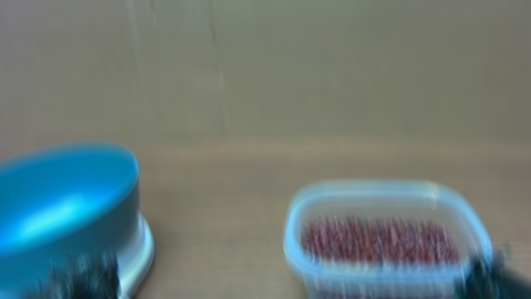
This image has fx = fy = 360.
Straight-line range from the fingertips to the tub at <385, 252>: 22.6 centimeters.
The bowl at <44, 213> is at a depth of 37.2 centimeters.
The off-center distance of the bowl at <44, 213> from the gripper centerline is 26.4 centimeters to the left.
